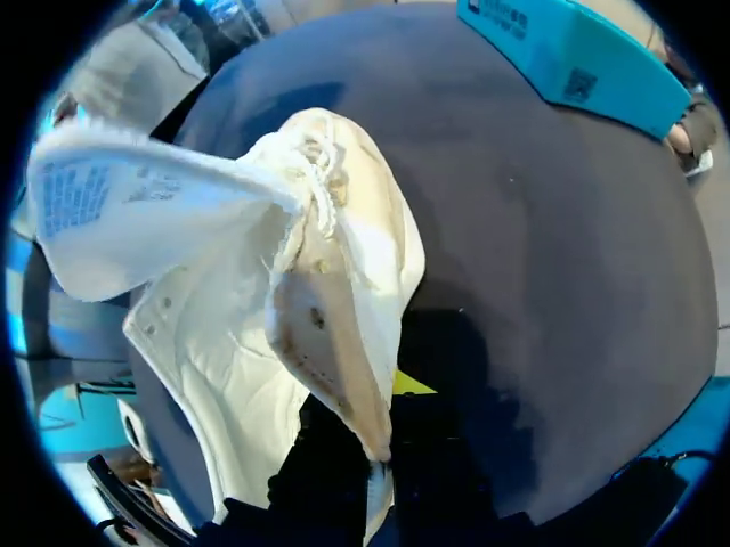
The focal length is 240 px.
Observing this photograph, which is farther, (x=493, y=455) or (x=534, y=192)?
(x=534, y=192)

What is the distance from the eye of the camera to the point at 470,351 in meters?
0.143

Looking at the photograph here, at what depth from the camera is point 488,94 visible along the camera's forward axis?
0.180 m

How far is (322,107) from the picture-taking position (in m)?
0.213

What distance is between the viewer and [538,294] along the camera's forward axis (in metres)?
0.140

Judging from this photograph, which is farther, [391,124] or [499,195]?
[391,124]

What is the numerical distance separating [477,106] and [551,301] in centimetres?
19.4

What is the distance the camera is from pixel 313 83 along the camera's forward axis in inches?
9.10

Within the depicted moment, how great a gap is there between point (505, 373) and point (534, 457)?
0.082 m

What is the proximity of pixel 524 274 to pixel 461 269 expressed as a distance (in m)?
0.046

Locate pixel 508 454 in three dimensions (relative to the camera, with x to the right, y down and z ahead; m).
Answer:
(0.092, 0.126, 0.121)

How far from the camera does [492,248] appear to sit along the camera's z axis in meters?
0.153

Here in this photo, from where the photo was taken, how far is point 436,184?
0.554 feet

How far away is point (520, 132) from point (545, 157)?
0.112ft

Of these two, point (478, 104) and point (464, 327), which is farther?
point (478, 104)

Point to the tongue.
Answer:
[126, 194]

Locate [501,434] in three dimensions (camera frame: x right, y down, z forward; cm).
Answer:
(8.3, 10.8, 12.6)

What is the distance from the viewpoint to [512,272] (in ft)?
0.482
